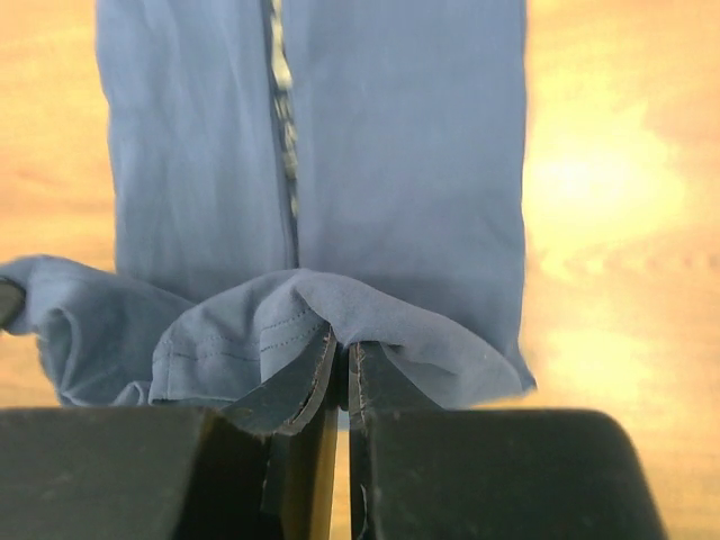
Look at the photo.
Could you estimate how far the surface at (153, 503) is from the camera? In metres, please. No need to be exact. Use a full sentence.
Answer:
The camera sees the surface at (153, 503) at a depth of 0.03 m.
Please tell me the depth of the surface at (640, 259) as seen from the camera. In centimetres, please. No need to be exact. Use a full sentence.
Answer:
The z-distance from the camera to the surface at (640, 259) is 22 cm.
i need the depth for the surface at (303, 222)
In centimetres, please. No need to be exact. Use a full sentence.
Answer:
The distance from the camera to the surface at (303, 222) is 25 cm.
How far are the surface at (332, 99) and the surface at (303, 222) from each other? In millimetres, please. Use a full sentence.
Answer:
The vector from the surface at (332, 99) to the surface at (303, 222) has a length of 70 mm.
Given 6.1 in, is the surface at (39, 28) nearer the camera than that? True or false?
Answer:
false
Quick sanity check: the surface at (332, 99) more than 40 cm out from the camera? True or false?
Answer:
false
